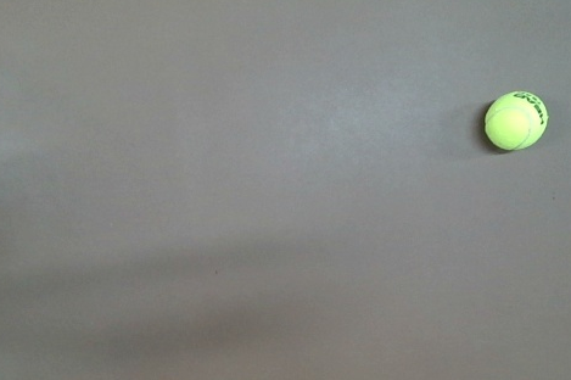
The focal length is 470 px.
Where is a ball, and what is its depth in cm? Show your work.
Position in the image: (515, 118)
Opposite edges: (496, 100), (536, 140)
Apparent size = √((536 − 496)² + (140 − 100)²) = 57 px
True size ≈ 6.5 cm
Distance from the camera = focal length × true size ÷ apparent size = 470 × 6.5 ÷ 57 = 53.6 cm
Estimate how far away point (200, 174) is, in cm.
61.0
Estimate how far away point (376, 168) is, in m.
0.60
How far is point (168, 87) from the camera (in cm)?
59.0
